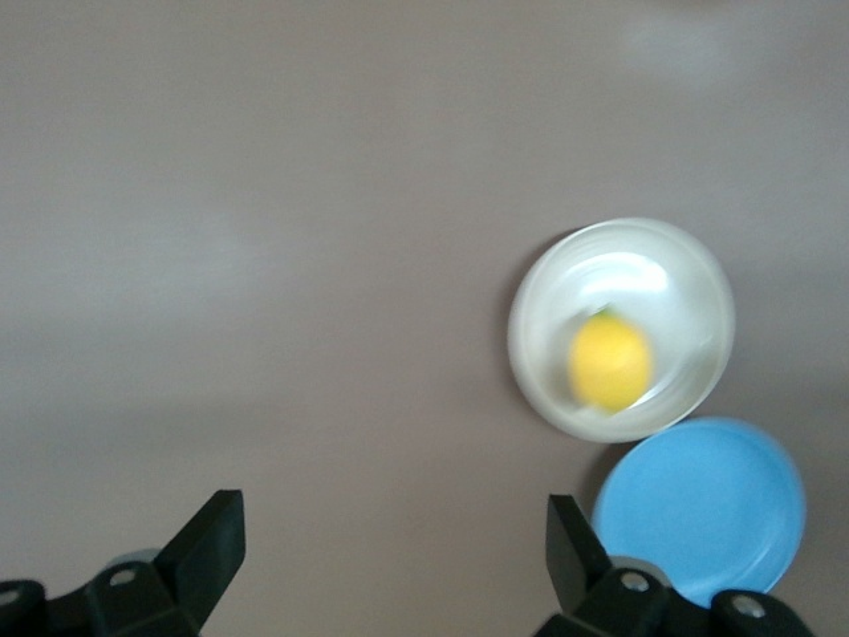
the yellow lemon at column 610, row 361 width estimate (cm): 7.2
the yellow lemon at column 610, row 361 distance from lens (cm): 41.9
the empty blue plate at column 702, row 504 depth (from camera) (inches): 19.6
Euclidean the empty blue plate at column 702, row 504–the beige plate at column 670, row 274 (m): 0.229
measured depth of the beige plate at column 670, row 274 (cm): 47.0
